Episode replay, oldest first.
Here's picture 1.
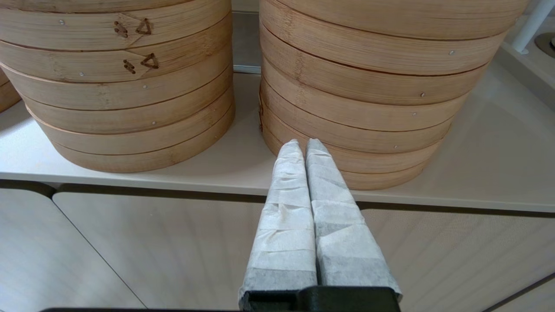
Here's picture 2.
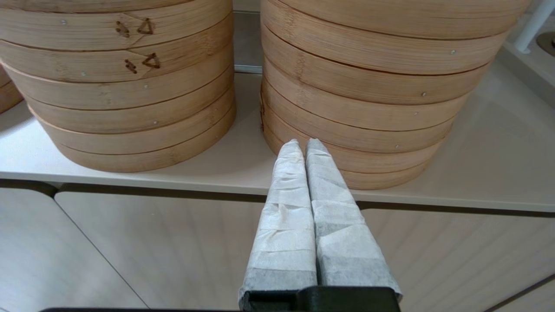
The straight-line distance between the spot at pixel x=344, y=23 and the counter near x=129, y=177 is 29.2 cm.
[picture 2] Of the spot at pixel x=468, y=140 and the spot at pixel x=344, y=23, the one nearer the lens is the spot at pixel x=344, y=23.
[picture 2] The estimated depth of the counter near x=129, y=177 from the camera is 33.8 cm.
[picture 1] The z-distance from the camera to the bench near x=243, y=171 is 35.2 cm.
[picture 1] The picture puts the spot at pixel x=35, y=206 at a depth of 37.1 cm.
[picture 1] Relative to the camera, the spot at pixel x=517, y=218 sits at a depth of 35.9 cm.
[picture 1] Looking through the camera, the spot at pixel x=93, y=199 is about 35.3 cm away.
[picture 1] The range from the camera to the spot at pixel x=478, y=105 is 46.7 cm.
